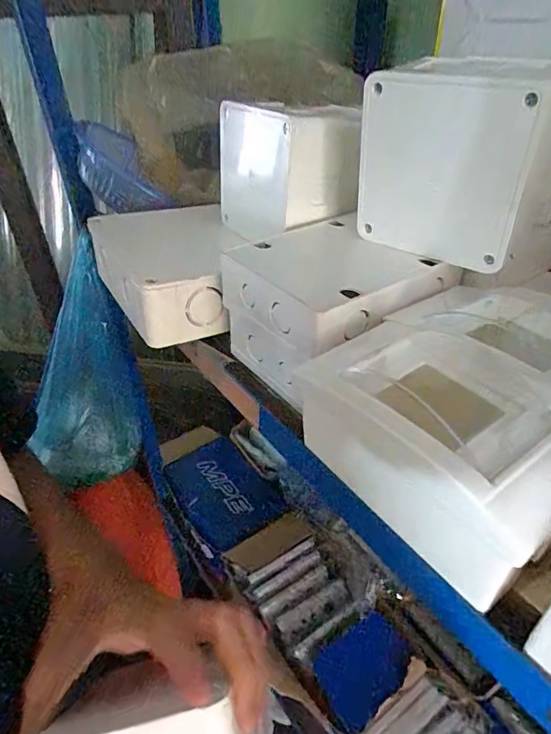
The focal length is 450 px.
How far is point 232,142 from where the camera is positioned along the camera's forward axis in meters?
0.38

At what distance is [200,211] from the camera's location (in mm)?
458

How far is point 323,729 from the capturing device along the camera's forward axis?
1.774 feet

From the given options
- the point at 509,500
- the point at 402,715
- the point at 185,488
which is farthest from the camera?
the point at 185,488

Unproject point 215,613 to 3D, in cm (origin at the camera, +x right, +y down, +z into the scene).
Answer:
(-3.2, 13.0, 23.9)

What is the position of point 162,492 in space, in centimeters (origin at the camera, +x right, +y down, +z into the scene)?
(-20.1, 22.3, 80.9)

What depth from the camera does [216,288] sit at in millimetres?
341

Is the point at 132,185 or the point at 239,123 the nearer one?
the point at 239,123

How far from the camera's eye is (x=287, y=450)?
0.28 meters

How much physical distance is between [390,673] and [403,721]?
0.05 m

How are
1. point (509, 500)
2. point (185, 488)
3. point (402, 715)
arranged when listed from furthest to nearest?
point (185, 488) > point (402, 715) > point (509, 500)

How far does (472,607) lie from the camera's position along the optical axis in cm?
19.3

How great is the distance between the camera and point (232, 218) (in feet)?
1.39

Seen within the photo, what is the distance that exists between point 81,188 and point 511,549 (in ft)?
1.76

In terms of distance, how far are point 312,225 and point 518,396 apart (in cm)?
20.5

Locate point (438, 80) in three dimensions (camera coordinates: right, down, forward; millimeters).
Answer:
(87, -152, 241)

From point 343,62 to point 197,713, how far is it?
50.6 cm

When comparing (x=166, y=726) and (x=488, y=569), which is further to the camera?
(x=166, y=726)

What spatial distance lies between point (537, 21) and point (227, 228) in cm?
31.3

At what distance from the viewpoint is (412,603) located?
0.65 m

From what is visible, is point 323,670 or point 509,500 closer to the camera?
point 509,500

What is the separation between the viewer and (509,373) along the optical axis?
21.1cm

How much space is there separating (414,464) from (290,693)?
0.54 meters
